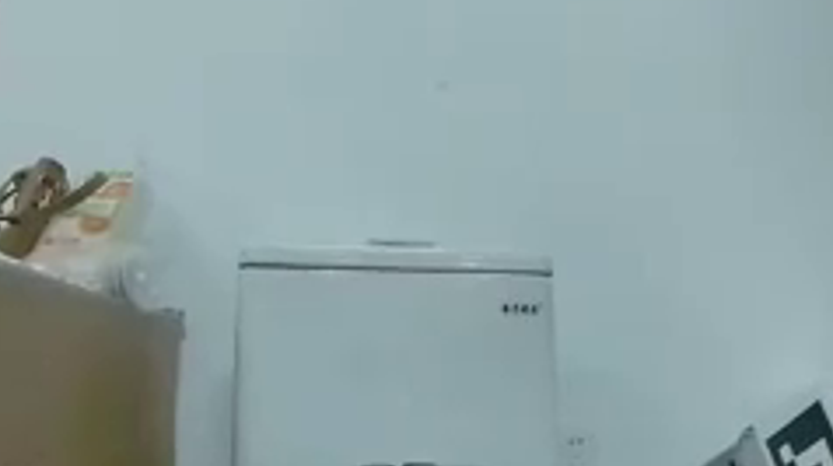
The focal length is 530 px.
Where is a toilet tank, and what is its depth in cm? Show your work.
Location: (404, 362)
Endpoints: (237, 366), (558, 358)
Apparent span = √((558 − 237)² + (366 − 358)²) = 321 px
Actual span ≈ 35.2 cm
Depth = focal length × actual span / apparent span = 530 × 35.2 / 321 = 58.1 cm
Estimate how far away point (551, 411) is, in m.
0.561
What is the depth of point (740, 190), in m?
0.979
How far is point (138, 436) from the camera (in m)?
0.503
